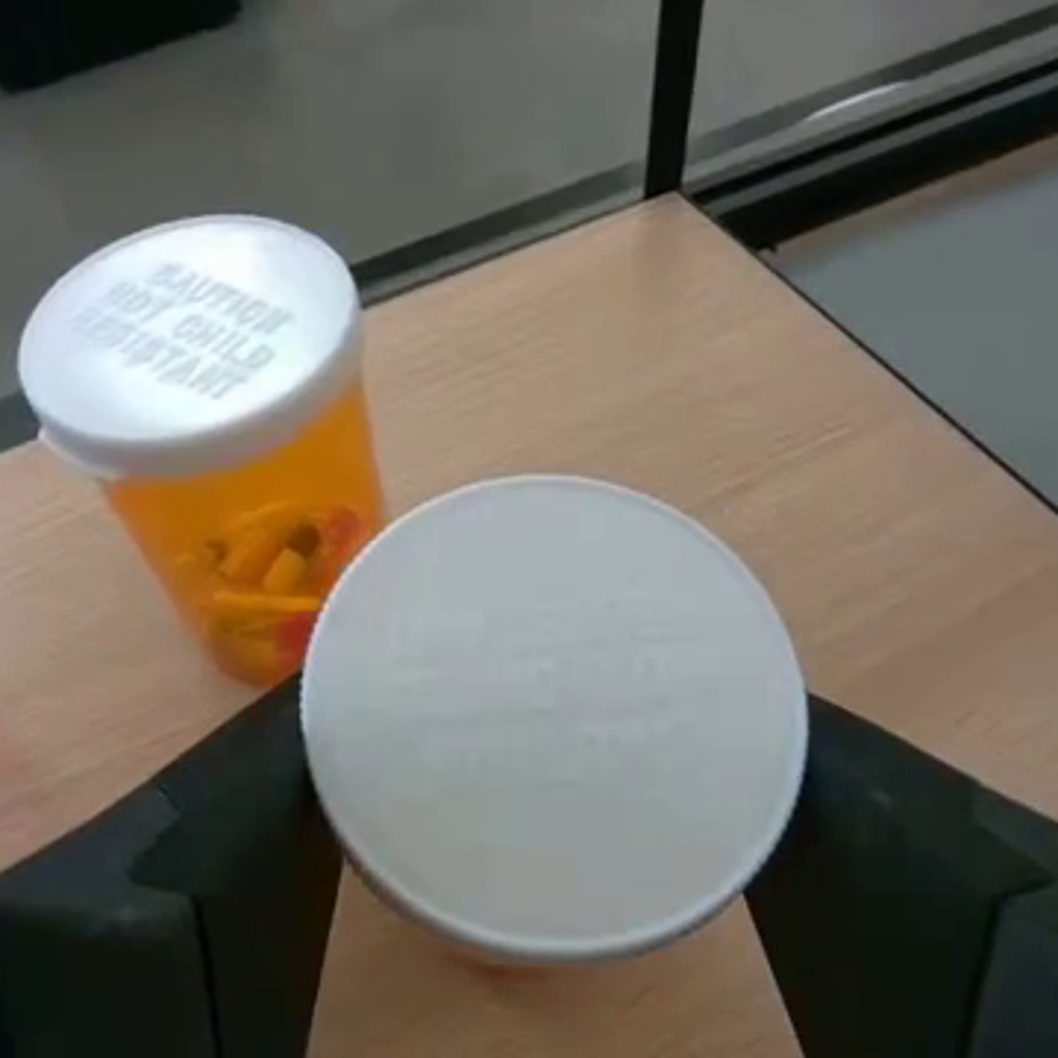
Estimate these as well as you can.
**Question:** Were the wrist camera rolled upside down about its lens axis, would the orange bottle at (x=192, y=386) show up to the left or right of the white cap at (x=551, y=686)? Format: JSON
**Answer:** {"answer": "right"}

**Question:** A vertical line sweeps across the photo from left to right. Which does it reach last, the orange bottle at (x=192, y=386) or the white cap at (x=551, y=686)? Format: JSON
**Answer:** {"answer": "the white cap"}

